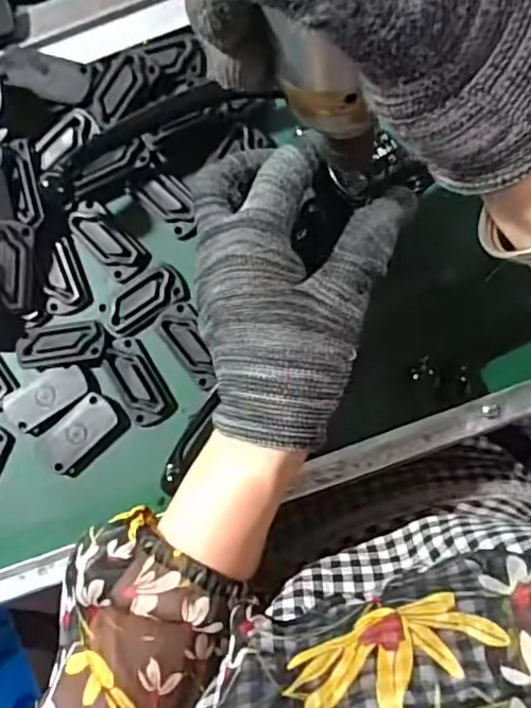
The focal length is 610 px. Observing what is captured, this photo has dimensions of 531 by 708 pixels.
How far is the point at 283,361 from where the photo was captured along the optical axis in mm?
257

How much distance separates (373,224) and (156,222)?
13.5cm

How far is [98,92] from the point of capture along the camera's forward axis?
1.133 feet

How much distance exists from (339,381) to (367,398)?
0.252 ft

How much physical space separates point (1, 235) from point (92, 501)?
15.1 cm

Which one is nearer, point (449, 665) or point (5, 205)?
point (449, 665)

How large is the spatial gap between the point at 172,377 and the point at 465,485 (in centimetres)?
18.7

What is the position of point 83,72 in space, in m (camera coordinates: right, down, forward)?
(-0.098, -0.152, 0.346)

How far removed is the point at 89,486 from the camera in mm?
340

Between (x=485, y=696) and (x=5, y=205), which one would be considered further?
(x=5, y=205)

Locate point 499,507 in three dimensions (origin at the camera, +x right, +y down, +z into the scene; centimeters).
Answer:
(13.6, 8.9, 34.7)

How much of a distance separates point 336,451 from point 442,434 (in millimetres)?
58

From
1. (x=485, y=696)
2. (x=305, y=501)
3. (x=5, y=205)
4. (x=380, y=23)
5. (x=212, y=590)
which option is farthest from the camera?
(x=305, y=501)

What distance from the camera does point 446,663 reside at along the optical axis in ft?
0.606

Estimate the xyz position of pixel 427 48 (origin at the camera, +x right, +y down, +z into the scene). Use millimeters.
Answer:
(35, -66, 136)

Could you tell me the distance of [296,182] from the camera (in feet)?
0.853

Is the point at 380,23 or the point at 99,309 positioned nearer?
the point at 380,23

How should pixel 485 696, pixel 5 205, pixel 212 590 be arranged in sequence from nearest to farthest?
pixel 485 696 → pixel 212 590 → pixel 5 205

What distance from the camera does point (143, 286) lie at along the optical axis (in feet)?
1.122

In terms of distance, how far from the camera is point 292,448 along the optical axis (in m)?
0.262

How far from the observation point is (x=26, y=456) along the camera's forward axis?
34.4 centimetres

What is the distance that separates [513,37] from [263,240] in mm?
126

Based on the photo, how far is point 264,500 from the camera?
0.265 m
